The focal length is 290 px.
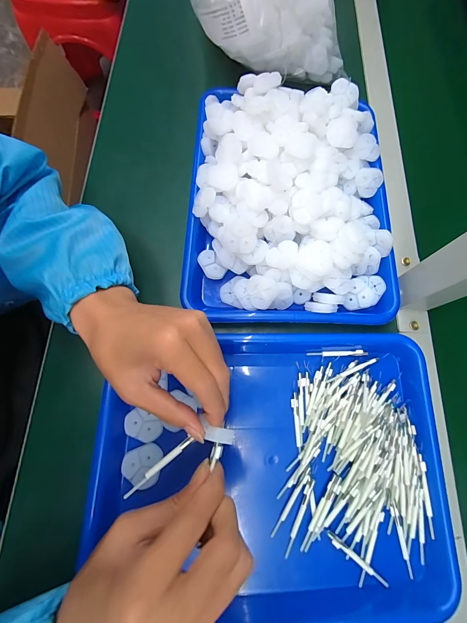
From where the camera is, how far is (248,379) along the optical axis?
338mm

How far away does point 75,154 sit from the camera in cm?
96.4

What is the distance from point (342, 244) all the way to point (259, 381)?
176mm

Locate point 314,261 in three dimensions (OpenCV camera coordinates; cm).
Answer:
(8.9, -5.5, 29.8)

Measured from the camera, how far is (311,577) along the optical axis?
29.5 cm

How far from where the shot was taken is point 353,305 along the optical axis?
0.334m

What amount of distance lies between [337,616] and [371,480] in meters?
0.107

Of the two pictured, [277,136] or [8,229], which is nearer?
[8,229]

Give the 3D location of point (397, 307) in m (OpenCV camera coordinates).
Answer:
(0.190, -0.007, 0.313)

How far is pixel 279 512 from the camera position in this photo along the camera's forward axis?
30.4cm

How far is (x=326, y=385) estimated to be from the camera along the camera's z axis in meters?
0.320

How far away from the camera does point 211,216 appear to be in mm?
335

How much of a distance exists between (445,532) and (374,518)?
0.207ft

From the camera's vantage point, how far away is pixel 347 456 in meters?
0.301

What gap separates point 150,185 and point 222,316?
0.697 ft

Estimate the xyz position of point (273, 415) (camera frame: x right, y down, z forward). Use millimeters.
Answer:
(48, 107, 325)

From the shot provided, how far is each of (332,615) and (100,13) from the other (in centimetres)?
123.4

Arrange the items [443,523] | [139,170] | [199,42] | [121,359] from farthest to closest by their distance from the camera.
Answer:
[199,42]
[139,170]
[443,523]
[121,359]

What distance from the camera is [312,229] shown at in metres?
0.313

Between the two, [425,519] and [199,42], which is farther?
[199,42]

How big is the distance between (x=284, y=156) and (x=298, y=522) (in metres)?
0.386

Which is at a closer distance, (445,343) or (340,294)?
(340,294)

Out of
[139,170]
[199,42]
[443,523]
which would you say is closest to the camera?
[443,523]
